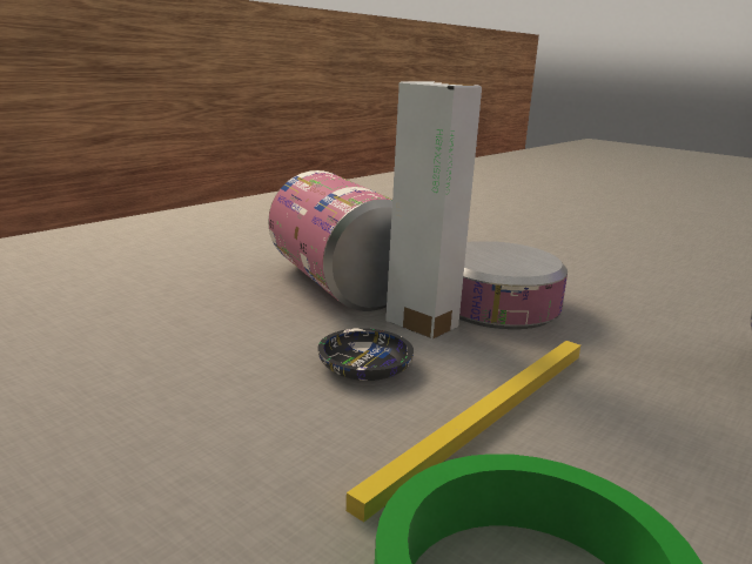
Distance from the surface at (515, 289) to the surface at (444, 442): 15 cm
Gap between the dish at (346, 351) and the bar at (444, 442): 5 cm
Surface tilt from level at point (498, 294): 90 deg
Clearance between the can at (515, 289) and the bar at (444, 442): 3 cm
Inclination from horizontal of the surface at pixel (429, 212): 90 deg
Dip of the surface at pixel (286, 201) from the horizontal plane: 57 deg
